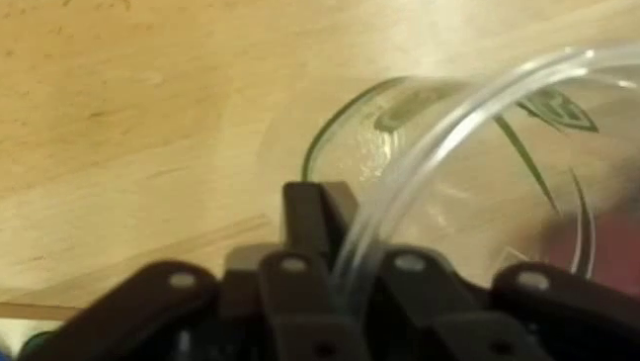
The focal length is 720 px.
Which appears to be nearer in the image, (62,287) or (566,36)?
(62,287)

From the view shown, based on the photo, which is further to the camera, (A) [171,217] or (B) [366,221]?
(A) [171,217]

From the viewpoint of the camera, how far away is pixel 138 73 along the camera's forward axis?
10.46 inches

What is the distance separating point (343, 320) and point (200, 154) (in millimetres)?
187

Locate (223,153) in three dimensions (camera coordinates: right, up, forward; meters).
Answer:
(-0.039, 0.011, 0.290)

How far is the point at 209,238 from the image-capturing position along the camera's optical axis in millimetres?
300

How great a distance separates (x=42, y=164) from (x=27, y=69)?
3.7 centimetres

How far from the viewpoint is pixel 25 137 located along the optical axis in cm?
25.7

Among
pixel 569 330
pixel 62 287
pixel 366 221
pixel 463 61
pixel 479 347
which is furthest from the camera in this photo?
pixel 463 61

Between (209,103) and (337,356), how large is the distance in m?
0.195

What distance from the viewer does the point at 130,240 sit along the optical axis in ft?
0.944

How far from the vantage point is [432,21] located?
0.304 metres

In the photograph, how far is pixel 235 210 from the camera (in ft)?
0.985

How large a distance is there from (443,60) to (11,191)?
7.21 inches

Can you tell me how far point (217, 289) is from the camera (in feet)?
0.418

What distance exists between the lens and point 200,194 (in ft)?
0.957

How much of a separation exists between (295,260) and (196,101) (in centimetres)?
15.7

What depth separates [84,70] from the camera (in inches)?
10.13

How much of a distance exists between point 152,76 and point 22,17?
0.169 feet

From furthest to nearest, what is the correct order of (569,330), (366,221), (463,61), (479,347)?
(463,61) > (366,221) > (569,330) > (479,347)

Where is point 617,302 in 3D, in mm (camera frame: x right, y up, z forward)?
(48, -20, 127)

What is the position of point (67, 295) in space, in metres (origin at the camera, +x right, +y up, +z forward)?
(-0.104, -0.047, 0.285)

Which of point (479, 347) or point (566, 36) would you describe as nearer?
point (479, 347)
